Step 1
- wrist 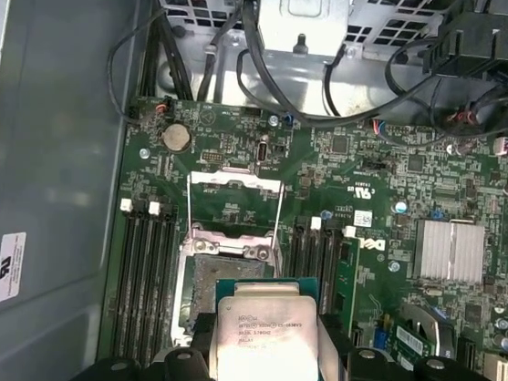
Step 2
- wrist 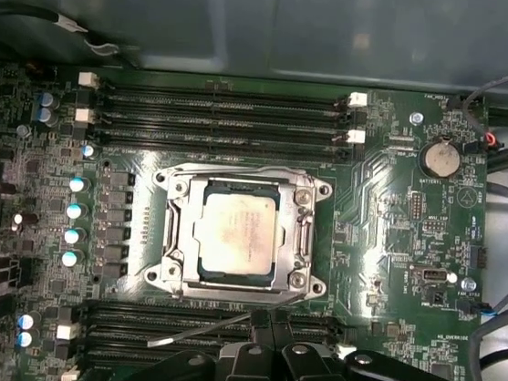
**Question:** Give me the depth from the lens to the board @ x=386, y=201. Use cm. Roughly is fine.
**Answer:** 21

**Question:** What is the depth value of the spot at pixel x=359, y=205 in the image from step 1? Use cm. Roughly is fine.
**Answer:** 27

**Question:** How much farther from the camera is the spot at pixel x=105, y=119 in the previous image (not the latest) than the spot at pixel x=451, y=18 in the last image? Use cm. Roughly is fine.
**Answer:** 10

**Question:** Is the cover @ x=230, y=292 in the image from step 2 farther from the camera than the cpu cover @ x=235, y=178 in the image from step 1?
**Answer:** no

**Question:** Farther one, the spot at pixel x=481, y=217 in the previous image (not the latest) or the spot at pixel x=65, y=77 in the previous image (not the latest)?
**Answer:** spot at pixel x=481, y=217 in the previous image (not the latest)

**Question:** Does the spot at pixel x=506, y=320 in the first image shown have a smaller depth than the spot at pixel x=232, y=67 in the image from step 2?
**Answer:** no

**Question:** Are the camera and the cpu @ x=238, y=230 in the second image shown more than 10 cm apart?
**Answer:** yes

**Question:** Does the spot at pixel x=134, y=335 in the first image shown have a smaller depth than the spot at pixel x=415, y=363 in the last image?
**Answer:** no

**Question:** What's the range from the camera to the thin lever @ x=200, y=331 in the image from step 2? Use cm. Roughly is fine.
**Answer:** 20

